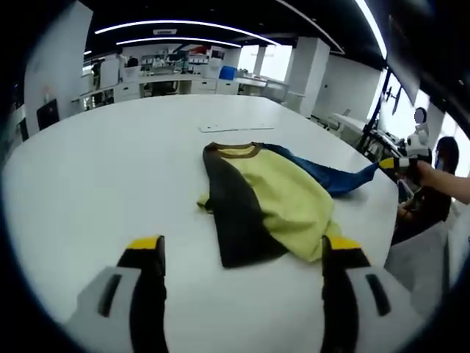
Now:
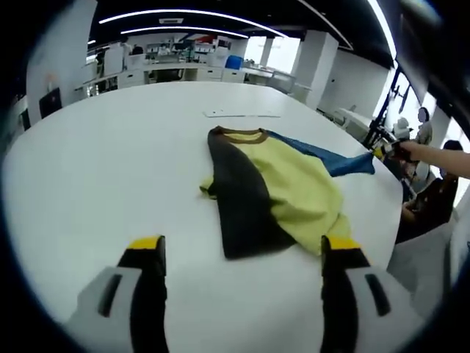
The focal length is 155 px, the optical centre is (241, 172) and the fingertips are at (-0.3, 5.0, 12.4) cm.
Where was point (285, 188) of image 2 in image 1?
[276, 201]
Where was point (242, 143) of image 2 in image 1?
[235, 157]
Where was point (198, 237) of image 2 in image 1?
[197, 248]
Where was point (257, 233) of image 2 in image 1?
[251, 244]
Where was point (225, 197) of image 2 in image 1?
[221, 212]
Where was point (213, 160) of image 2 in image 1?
[208, 176]
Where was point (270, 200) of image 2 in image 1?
[262, 213]
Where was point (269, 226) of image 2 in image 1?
[262, 237]
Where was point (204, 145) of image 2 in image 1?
[199, 161]
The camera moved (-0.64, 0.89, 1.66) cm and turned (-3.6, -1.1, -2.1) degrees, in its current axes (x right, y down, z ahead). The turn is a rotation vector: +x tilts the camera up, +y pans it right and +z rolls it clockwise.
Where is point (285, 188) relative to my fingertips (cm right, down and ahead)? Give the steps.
In image 1: (276, 201)
Lens distortion: small
With the camera's turn undone = (276, 201) rotated by (3.6, 1.1, 2.1) degrees = (278, 192)
Shift in x = 278 - 285 = -7 px, too small to triangulate
Estimated depth ≈ 24.0 cm
Right of the camera = (x - centre x) * depth / focal length = (285 - 241) * 24.0 / 155 = 6.8 cm
Down from the camera = (y - centre y) * depth / focal length = (188 - 172) * 24.0 / 155 = 2.5 cm
From the fingertips = (right, down, depth) - fingertips = (6.8, 2.5, 24.0) - (-0.3, 5.0, 12.4) = (7.1, -2.5, 11.6) cm
Between the fingers? no
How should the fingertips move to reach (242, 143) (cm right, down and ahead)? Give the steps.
In image 1: (235, 157)
Lens distortion: small
With the camera's turn undone = (235, 157) rotated by (3.6, 1.1, 2.1) degrees = (239, 147)
Shift in y = 147 - 143 = 4 px, too small to triangulate
Estimated depth ≈ 34.8 cm
Right of the camera ≈ 0.2 cm
Down from the camera ≈ -6.7 cm
From the fingertips = (right, down, depth) - fingertips = (0.2, -6.7, 34.8) - (-0.3, 5.0, 12.4) = (0.5, -11.7, 22.4) cm
Between the fingers? no
